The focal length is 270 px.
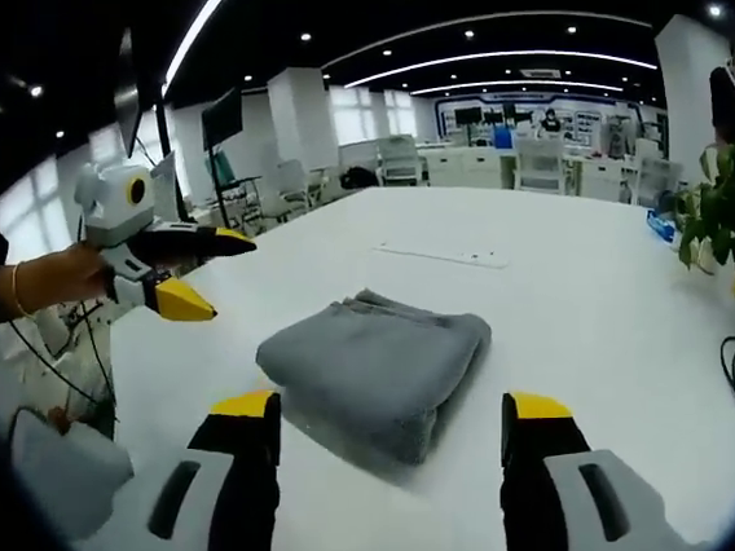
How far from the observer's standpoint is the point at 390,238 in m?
0.614

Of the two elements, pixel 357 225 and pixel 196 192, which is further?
pixel 196 192

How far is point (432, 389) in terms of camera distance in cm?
19.1

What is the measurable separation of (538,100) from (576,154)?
14.554 ft

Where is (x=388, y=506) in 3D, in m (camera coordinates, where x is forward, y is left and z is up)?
(0.148, -0.013, -0.171)

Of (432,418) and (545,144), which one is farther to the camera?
(545,144)

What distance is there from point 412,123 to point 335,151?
2.539 metres

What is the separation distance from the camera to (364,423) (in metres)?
0.183

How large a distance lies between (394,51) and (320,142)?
2321 millimetres

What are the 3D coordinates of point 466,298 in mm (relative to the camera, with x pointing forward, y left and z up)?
(363, -137, -32)

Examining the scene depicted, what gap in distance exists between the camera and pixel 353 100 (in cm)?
528.5

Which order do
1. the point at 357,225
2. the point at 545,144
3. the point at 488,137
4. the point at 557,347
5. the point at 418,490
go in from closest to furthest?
1. the point at 418,490
2. the point at 557,347
3. the point at 357,225
4. the point at 545,144
5. the point at 488,137

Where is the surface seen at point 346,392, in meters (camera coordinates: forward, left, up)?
(0.201, 0.018, -0.092)

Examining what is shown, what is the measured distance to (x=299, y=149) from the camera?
400.6 cm

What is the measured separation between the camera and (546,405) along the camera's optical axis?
0.256 feet

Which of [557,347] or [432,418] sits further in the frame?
[557,347]

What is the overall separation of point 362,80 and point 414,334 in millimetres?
6288

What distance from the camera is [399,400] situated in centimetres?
18.3

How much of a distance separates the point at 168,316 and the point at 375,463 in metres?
0.197

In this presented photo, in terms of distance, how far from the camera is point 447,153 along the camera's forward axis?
2.540 meters

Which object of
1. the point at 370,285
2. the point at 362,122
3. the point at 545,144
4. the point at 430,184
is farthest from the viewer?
the point at 362,122

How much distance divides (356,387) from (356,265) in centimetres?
33.4

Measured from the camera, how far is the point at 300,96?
3.783m
